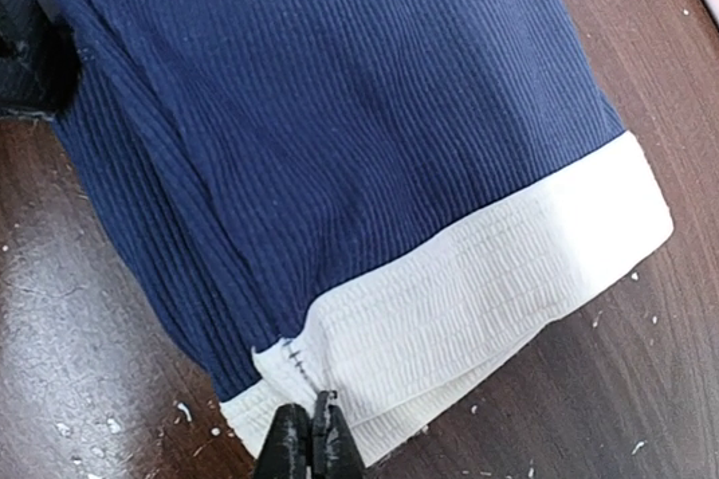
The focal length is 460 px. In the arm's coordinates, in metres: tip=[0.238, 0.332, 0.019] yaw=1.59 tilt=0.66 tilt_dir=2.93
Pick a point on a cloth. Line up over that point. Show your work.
Cloth: pixel (360, 169)
Going straight down, the gripper lands at: (303, 413)
Error right in the image ≈ 0.012 m
Error up in the image ≈ 0.059 m
Image right, in the arm's axes = (cos(yaw), sin(yaw)) = (cos(1.59), sin(1.59)) = (-0.019, 1.000)
Image up, in the arm's axes = (-sin(yaw), cos(yaw)) = (-1.000, -0.019)
Move = error right × image right + error up × image up = 0.012 × (-0.019, 1.000) + 0.059 × (-1.000, -0.019) = (-0.059, 0.011) m
Goal = tip + move = (0.238, 0.332) + (-0.059, 0.011) = (0.179, 0.343) m
Length of the move = √((-0.059)² + 0.011²) = 0.060 m
Lined up to begin with (within 0.02 m)? 0.060 ≥ 0.02, so no
